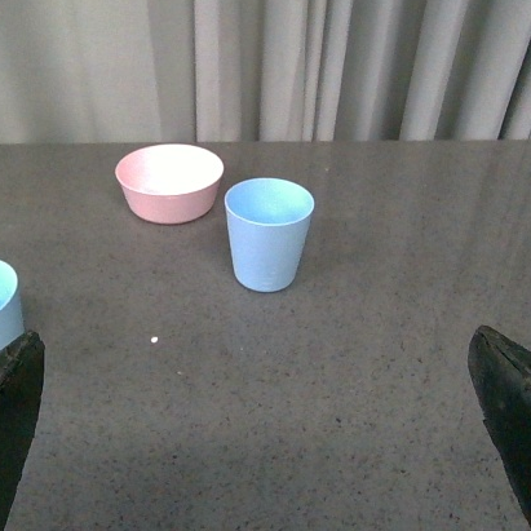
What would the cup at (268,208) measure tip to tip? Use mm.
104
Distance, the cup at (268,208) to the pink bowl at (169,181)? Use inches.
7.2
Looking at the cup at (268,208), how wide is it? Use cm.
6.6
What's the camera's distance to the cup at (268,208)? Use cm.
48.5
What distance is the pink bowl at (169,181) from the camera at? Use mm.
631
